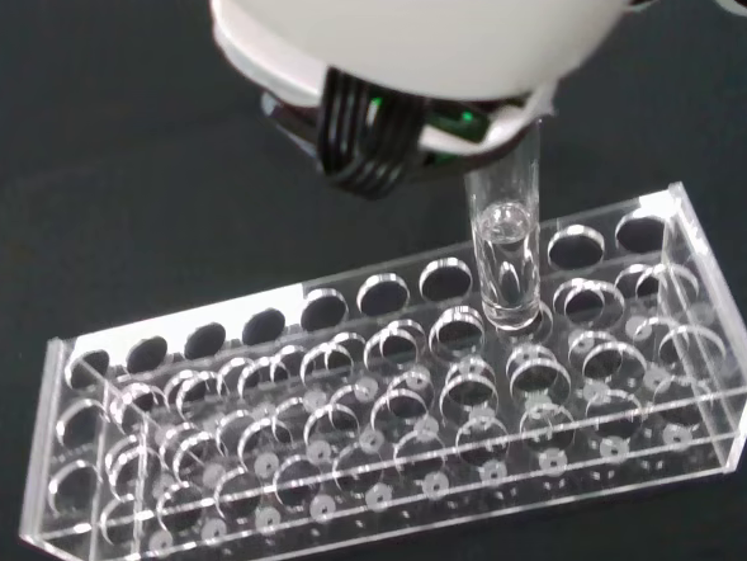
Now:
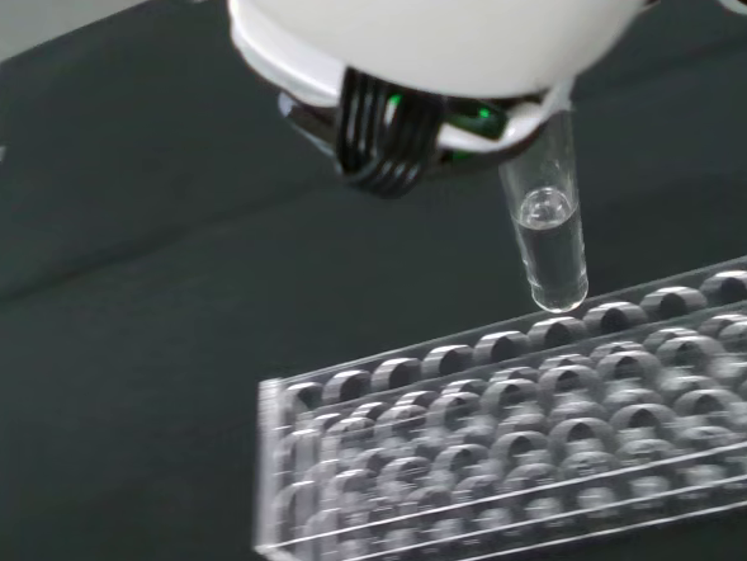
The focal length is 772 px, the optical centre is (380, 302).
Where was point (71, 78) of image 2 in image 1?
out of view
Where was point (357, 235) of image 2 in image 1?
[200, 188]
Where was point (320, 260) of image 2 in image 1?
[156, 215]
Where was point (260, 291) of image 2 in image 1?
[86, 247]
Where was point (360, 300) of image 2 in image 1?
[196, 260]
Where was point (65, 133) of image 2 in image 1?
out of view
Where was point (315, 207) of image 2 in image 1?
[158, 156]
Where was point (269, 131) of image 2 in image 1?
[118, 72]
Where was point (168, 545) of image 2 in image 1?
out of view
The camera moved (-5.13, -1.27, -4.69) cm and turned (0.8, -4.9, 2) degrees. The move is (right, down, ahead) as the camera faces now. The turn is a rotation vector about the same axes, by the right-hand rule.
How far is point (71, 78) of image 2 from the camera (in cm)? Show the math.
Match in image 1: out of view, so can't triangulate
Estimated depth ≈ 72.6 cm
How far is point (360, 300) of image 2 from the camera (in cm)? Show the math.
Match in image 1: (196, 260)
Lens distortion: small
Without the rotation = (196, 260) rotated by (-0.8, 4.9, -2) degrees = (263, 277)
Disparity in x = 263 - 360 = -97 px
Pixels from centre = 263 - 380 = -117 px
Depth = (focal length * move right - pixels from centre * move ahead) / disparity = (772 * (-5.13) - (-117) * (-4.69)) / (-97) = (-3960.36 - 548.73) / (-97) = -4509.09 / (-97) = 46.5 cm
